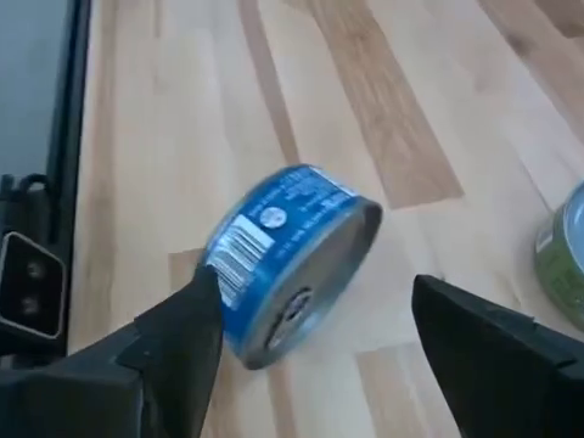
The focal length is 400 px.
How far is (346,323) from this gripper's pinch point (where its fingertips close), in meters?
0.097

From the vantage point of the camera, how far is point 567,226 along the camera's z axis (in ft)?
0.616

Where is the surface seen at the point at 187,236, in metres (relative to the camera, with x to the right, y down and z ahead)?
(-0.060, 0.010, 0.225)

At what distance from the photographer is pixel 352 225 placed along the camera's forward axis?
0.144 meters

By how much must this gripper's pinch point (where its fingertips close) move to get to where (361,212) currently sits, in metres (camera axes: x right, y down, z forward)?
(0.016, -0.022, 0.035)

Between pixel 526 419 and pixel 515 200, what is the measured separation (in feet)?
0.642

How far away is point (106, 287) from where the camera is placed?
0.211 m

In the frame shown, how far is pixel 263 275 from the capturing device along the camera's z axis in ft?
0.418

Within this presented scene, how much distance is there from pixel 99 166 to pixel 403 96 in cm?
21.0

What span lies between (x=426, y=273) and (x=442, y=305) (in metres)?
0.127

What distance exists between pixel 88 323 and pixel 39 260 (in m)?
0.041

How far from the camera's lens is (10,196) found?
7.72 inches

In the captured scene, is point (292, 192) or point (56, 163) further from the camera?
point (56, 163)

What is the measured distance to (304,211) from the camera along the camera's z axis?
0.133 m

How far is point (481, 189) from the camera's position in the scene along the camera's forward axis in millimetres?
236

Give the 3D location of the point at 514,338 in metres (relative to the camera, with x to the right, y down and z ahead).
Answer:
(0.038, 0.021, 0.068)

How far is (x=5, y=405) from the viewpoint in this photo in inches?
1.34

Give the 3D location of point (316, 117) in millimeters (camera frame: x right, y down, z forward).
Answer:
(17, -69, 268)

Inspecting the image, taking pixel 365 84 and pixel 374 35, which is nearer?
pixel 365 84

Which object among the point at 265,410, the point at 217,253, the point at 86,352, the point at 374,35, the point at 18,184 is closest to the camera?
the point at 86,352

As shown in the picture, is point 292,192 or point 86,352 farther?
point 292,192

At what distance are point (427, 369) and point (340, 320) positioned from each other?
47 millimetres

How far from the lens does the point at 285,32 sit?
0.314m

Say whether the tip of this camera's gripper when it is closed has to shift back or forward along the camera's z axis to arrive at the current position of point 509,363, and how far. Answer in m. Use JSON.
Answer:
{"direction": "back", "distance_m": 0.041}

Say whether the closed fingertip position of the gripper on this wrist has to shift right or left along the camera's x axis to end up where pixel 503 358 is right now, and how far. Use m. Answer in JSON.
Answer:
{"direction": "right", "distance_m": 0.028}

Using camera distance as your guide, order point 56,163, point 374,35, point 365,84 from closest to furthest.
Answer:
point 56,163, point 365,84, point 374,35

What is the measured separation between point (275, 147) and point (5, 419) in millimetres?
231
